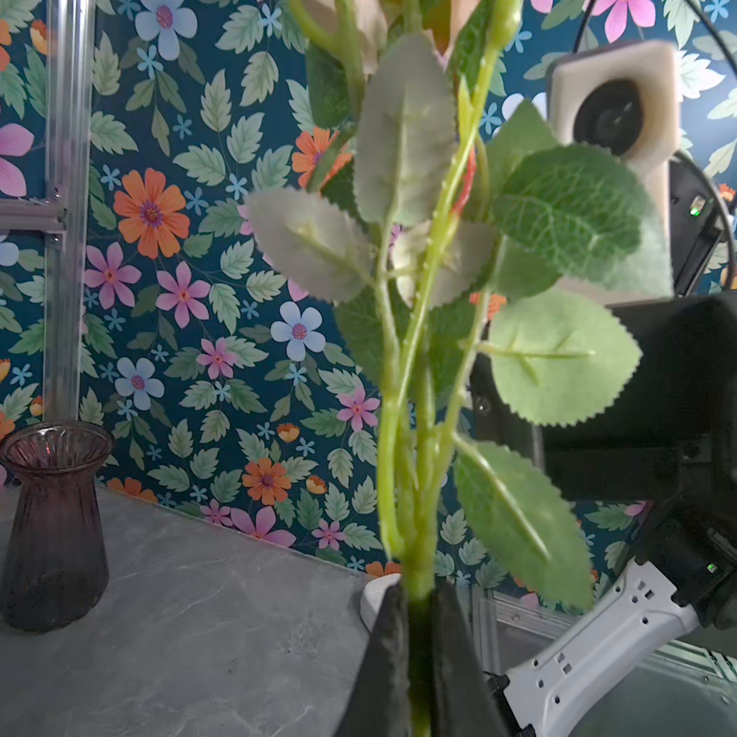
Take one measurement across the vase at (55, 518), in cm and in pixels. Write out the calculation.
Physical size ~ 23.1 cm
Opposite edges: (54, 628), (56, 423)
Size in pixels = sqrt((56 - 54)**2 + (628 - 423)**2) = 205 px
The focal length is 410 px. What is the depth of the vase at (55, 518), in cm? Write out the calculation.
Distance from the camera = focal length * physical size / size in pixels = 410 * 23.1 / 205 = 46.2 cm
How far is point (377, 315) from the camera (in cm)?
9.0
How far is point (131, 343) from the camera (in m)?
0.681
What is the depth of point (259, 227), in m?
0.085
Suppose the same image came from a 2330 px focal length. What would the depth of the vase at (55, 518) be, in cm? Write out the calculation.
Distance from the camera = focal length * physical size / size in pixels = 2330 * 23.1 / 205 = 262.6 cm
